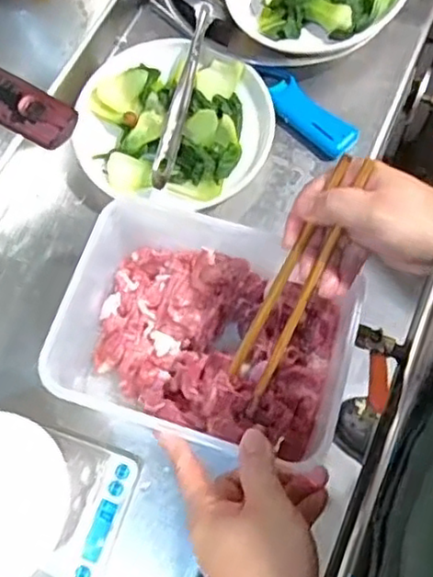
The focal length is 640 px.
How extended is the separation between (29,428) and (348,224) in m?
0.263

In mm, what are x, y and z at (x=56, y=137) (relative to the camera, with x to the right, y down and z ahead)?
(-102, -97, 402)

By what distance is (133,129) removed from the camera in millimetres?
579

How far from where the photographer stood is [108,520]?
0.508 meters

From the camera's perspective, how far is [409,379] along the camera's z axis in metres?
0.614

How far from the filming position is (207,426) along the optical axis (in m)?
0.469

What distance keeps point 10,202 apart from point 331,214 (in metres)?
0.329

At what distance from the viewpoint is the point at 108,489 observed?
51.1 centimetres

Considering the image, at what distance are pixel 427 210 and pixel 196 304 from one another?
20.6 centimetres

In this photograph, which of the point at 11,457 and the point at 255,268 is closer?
the point at 11,457

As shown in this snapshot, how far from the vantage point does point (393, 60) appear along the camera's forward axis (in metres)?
0.662

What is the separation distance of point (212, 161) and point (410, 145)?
0.836 meters

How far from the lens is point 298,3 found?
60.1cm

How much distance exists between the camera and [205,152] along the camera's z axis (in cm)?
58.0

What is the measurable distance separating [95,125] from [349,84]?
0.266m

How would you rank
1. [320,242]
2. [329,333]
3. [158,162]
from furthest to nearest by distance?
[158,162] → [329,333] → [320,242]

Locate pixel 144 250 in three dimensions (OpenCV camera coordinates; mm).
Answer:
(-63, -34, 563)

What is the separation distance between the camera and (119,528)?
508 mm

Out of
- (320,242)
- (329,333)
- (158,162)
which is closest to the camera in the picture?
(320,242)

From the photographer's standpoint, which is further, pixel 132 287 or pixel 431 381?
pixel 431 381

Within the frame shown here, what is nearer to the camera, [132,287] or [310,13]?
[132,287]

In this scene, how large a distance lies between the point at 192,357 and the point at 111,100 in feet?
0.848

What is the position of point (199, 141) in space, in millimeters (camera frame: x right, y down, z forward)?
(-16, -138, 591)
